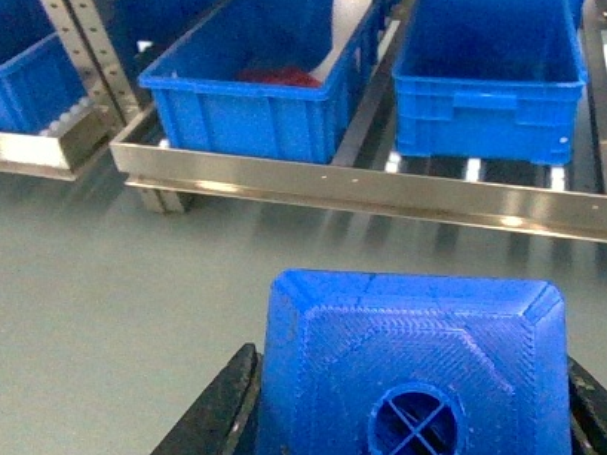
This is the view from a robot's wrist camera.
> Distance between the surface at (380, 360) and the surface at (600, 30) please
In m, please.
1.80 m
> The surface at (588, 20) further away than the surface at (364, 15)?
Yes
> What's the depth of the surface at (207, 98) in this frame? In m, please.
1.09 m
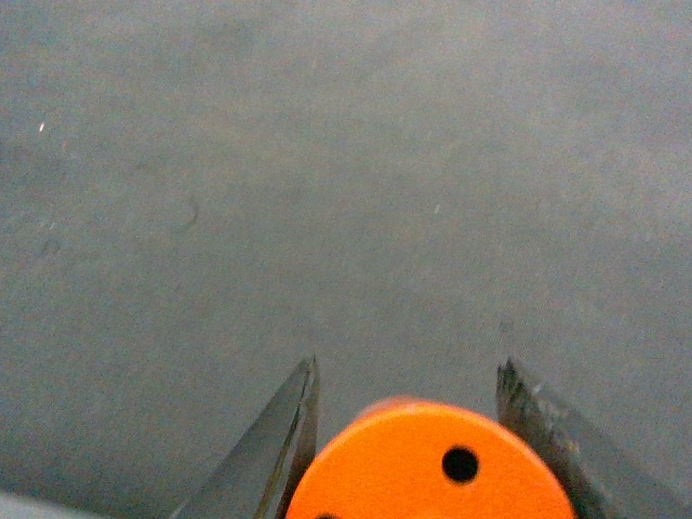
> Distance between the surface at (72, 204) and the surface at (564, 69) please
In m, please.
0.57 m
> The surface at (564, 69) further away than the surface at (370, 338)?
Yes
> What's the depth of the surface at (107, 441) in this frame? In m, please.
0.23 m
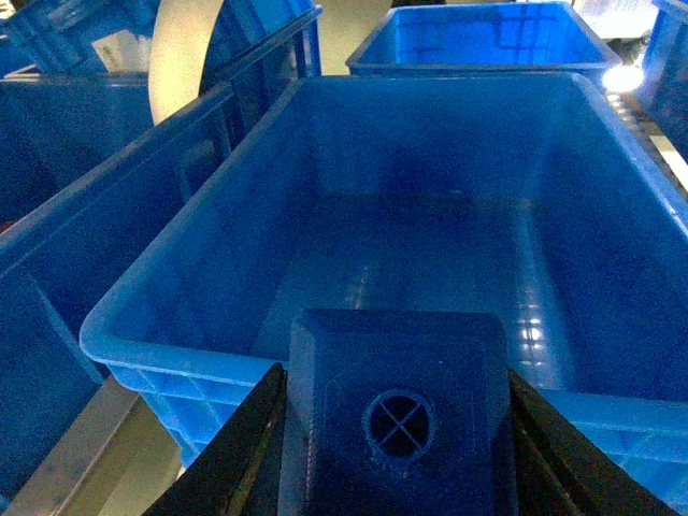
> Distance between the surface at (40, 291) and the surface at (373, 282) please
In m, please.
0.30 m
> The surface at (40, 291) further away than the surface at (266, 390)?
Yes
> What's the depth of the surface at (153, 249) in this frame? In m, please.
0.27 m
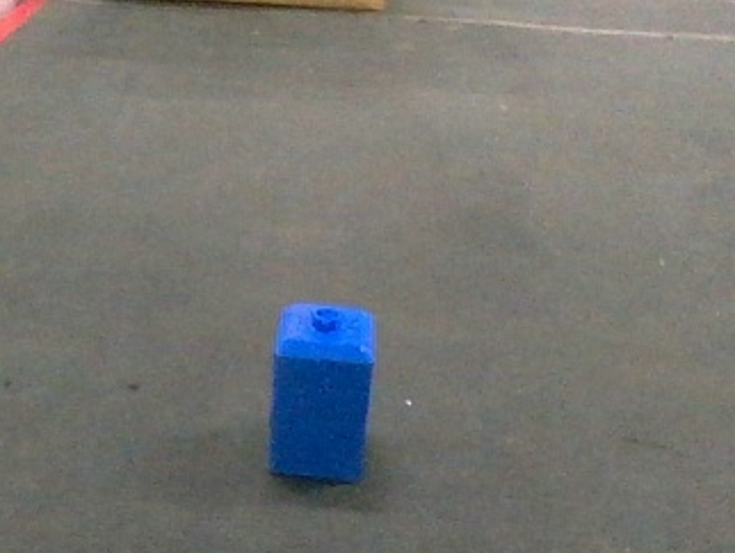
> Distance between the surface at (37, 371) and the surface at (338, 53) please
In m, please.
0.84 m
> The surface at (23, 46) further away than the surface at (644, 238)?
Yes
> What's the depth of the surface at (427, 101) in this frame? In m, please.
1.07 m
